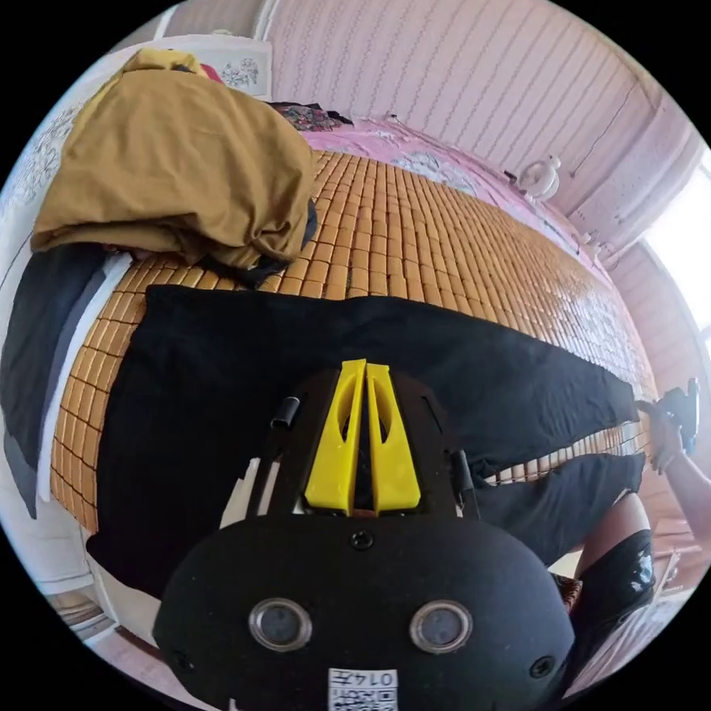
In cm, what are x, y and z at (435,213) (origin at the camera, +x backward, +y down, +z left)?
(-39.2, -29.2, -15.9)

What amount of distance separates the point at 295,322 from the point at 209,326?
0.084 m

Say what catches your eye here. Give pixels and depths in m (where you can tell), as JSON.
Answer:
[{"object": "bamboo mat", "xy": [400, 241], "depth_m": 0.312}, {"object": "black pants", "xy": [223, 370], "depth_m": 0.176}, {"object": "heaped mustard garment", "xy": [174, 169]}]

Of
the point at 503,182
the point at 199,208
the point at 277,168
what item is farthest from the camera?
the point at 503,182

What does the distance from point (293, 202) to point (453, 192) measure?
53.3cm

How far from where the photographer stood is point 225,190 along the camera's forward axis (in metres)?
0.173

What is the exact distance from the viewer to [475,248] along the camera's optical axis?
36.8 cm

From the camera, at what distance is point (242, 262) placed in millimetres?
211

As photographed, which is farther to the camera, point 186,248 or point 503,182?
point 503,182

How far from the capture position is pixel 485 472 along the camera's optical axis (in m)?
0.182

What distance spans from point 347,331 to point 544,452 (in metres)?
0.280

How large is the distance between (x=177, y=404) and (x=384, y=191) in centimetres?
48.6

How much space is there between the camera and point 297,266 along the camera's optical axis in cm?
24.7

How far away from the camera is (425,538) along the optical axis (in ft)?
0.141

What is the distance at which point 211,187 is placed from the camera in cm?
15.7

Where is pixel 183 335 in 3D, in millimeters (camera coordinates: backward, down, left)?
(-181, -20, 164)

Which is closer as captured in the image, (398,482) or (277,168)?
(398,482)

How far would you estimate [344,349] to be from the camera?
0.204 metres
